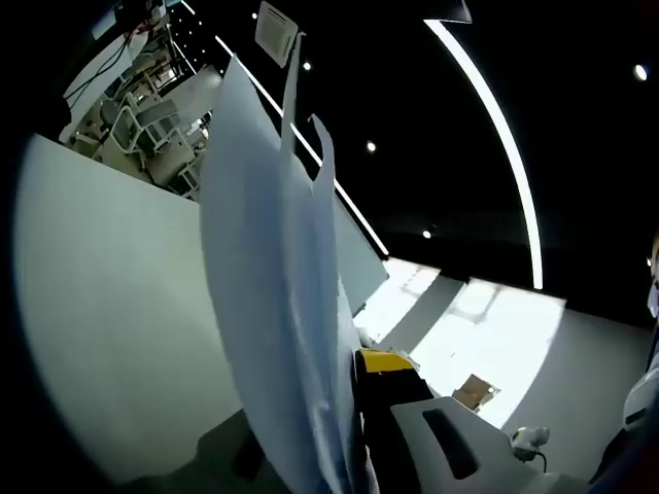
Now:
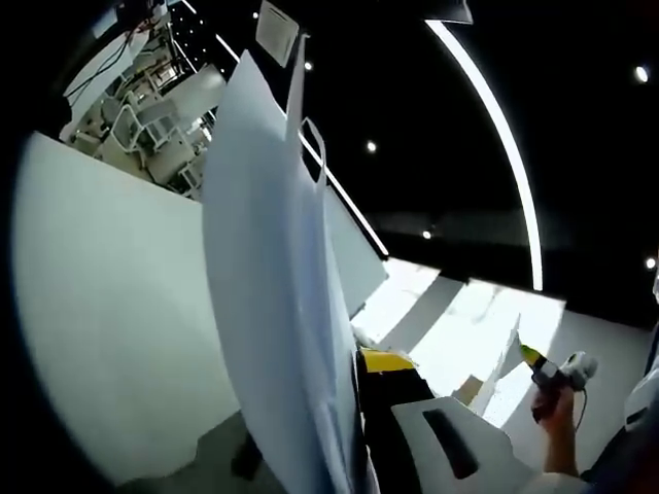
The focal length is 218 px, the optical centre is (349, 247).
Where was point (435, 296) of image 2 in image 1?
[435, 296]
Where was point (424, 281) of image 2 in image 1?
[425, 281]
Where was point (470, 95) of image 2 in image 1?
[469, 94]
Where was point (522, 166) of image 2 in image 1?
[522, 165]
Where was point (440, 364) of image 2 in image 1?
[441, 364]
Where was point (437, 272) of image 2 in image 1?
[437, 271]
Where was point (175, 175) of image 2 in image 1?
[175, 176]
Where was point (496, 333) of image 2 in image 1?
[497, 333]
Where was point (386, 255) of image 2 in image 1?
[386, 255]
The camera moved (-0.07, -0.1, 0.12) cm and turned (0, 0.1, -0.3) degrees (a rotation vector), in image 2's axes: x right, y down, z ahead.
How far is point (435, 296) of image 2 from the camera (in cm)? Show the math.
Same point in image 1: (435, 296)
Lens distortion: too large to triangulate
Estimated depth ≈ 342.2 cm
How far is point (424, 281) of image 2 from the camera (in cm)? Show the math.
Same point in image 1: (425, 281)
Lens distortion: small
With the camera's turn undone = (425, 281) rotated by (0, -0.1, 0.3) degrees = (424, 281)
Parallax in x = 424 - 424 = 0 px, too small to triangulate
Estimated depth ≈ 389.3 cm
